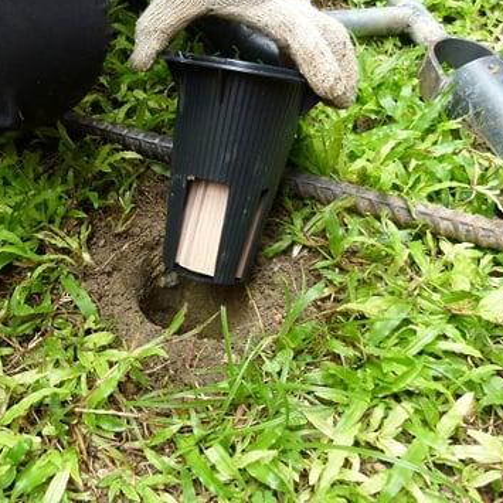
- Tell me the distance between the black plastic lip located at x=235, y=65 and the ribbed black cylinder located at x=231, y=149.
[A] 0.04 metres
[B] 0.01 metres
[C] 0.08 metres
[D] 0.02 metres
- C
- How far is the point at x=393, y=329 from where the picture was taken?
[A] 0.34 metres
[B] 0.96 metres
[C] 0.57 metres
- B
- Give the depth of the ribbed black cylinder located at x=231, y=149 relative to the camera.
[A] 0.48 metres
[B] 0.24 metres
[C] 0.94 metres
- C
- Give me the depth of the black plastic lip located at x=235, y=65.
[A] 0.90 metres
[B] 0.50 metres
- A
